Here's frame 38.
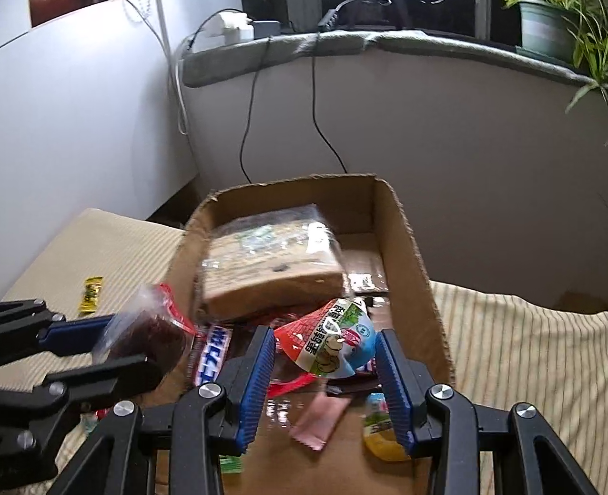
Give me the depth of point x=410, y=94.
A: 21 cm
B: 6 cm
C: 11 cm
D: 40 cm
D
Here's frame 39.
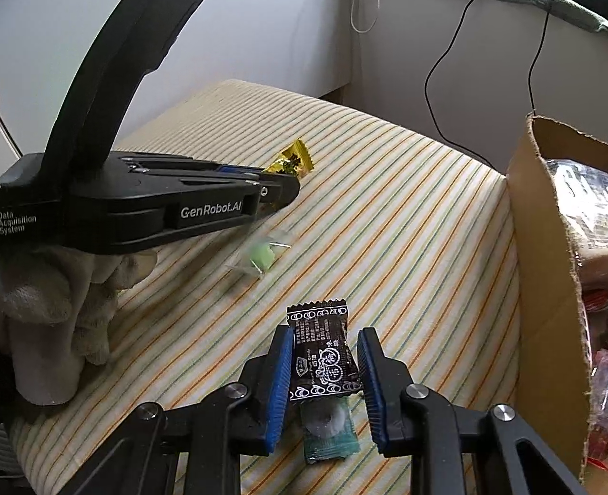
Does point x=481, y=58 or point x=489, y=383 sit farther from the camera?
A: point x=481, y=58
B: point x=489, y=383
A
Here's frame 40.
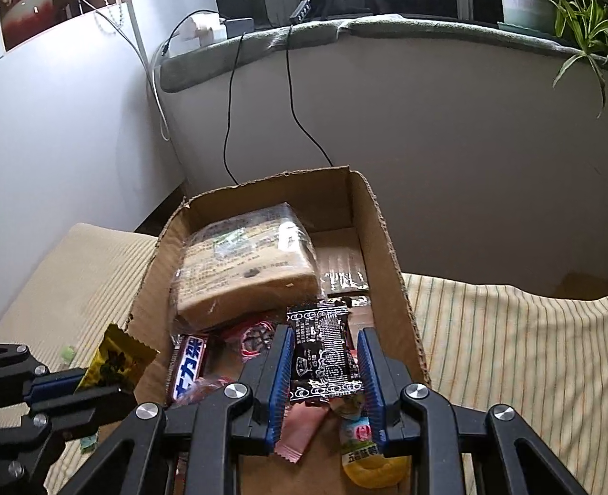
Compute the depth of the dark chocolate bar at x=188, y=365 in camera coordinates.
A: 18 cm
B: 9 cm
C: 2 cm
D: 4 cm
A
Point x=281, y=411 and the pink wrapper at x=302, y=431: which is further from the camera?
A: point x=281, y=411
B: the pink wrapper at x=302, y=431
B
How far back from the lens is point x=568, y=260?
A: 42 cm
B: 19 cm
A
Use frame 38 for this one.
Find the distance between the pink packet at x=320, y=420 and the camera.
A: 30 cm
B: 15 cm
B
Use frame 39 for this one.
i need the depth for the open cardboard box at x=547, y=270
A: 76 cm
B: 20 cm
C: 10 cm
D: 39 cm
C
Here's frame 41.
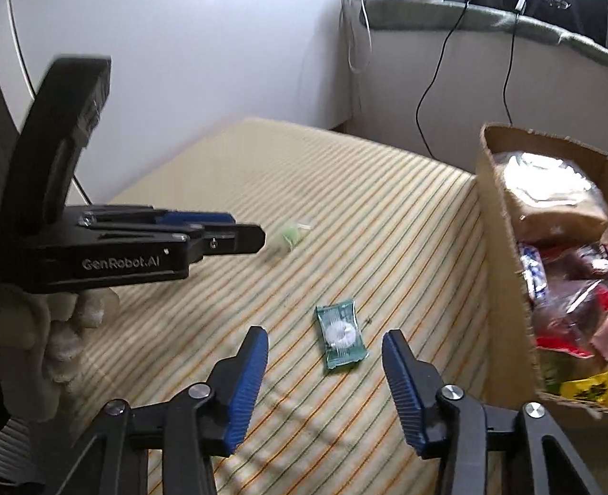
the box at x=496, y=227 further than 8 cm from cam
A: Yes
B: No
A
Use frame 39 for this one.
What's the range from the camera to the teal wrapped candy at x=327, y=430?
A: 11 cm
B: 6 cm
A
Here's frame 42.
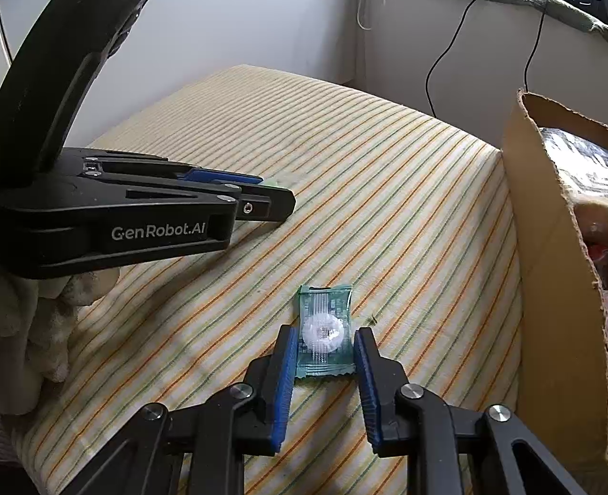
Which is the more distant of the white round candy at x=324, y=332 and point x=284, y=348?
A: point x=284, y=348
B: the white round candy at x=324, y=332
B
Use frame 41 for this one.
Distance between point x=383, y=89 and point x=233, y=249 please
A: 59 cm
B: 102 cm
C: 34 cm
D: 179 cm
A
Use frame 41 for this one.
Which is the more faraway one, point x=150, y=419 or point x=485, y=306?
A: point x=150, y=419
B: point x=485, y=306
B
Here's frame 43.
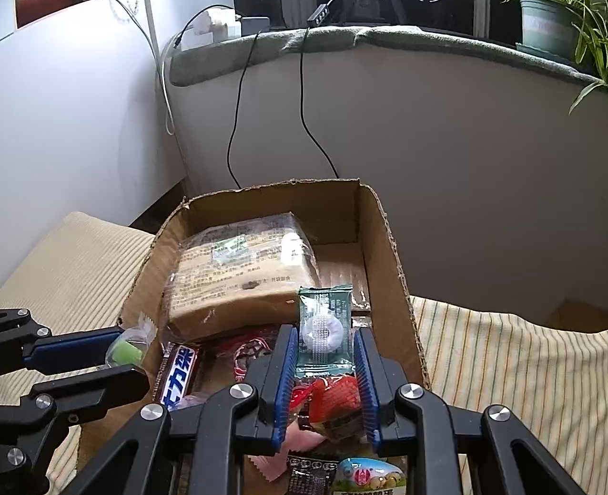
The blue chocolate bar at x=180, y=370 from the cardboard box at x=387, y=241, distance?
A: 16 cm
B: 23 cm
A
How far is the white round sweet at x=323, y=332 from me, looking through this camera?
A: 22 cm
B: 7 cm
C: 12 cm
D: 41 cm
C
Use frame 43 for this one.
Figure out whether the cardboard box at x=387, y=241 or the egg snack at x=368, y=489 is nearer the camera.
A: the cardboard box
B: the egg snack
B
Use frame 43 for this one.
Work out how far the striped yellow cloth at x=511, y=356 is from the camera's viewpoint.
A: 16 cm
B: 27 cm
A
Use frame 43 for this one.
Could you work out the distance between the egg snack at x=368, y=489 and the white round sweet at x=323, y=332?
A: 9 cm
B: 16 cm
A
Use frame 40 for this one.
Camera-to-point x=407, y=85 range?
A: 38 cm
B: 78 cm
A
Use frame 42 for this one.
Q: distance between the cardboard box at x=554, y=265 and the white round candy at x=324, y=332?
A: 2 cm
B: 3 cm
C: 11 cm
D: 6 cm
C
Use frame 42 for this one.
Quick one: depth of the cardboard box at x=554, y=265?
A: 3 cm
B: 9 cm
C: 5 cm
B
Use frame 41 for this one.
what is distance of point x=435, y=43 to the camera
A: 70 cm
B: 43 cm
B
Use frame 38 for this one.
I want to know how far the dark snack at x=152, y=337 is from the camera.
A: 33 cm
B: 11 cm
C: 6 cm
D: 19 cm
B
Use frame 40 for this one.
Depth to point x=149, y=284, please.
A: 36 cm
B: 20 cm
B
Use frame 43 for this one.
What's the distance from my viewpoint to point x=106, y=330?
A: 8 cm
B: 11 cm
B
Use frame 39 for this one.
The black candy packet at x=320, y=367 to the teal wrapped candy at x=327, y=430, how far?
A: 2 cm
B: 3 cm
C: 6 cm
B
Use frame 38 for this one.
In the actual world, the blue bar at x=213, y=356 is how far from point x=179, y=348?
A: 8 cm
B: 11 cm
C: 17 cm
A
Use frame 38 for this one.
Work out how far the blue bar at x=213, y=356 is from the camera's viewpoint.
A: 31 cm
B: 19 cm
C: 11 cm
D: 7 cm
B
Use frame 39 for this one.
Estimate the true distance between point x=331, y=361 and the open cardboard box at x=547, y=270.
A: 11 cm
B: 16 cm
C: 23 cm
A
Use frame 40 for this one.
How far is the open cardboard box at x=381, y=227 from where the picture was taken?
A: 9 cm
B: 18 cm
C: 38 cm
B
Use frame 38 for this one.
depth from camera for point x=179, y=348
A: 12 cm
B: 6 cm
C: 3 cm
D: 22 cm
A
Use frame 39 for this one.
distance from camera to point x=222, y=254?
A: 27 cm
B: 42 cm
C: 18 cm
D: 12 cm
C
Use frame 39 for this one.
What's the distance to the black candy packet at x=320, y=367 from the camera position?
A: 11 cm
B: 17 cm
A
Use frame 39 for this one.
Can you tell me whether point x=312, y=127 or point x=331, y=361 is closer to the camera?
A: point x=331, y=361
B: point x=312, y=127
A
